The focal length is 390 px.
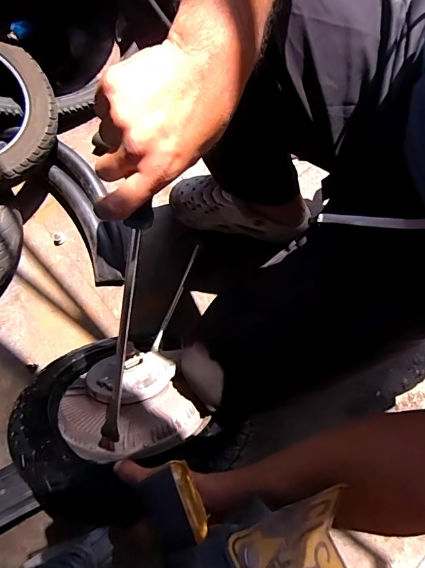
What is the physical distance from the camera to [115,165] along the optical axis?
297 millimetres

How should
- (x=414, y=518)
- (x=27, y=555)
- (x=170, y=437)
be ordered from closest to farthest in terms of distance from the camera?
(x=414, y=518)
(x=170, y=437)
(x=27, y=555)

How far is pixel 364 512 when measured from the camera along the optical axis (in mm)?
340

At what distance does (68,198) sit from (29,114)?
0.173m

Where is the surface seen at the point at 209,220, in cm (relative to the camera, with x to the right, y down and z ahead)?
(-0.6, -12.6, 76.8)

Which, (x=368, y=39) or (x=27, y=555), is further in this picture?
(x=27, y=555)

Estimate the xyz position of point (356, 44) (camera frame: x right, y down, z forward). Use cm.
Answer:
(16.4, -27.1, 43.9)

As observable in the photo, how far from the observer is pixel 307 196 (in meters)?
0.854

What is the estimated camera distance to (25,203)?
2.740ft

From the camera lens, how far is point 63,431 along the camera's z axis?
1.752ft

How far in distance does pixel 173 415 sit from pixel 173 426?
16 mm

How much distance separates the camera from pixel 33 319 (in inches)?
31.72

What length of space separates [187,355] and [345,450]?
0.806ft

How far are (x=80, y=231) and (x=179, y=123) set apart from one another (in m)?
0.607

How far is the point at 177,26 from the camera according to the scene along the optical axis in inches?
10.90

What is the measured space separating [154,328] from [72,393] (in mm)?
253

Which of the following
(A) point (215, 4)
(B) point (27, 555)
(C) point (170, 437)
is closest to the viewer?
(A) point (215, 4)

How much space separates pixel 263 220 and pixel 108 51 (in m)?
0.561

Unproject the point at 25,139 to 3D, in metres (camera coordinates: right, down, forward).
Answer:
(-0.361, -0.279, 0.750)

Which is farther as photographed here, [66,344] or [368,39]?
[66,344]

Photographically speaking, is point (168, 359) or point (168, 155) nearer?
point (168, 155)

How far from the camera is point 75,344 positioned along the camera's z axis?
786 mm

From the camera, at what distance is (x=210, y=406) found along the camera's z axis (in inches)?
21.57
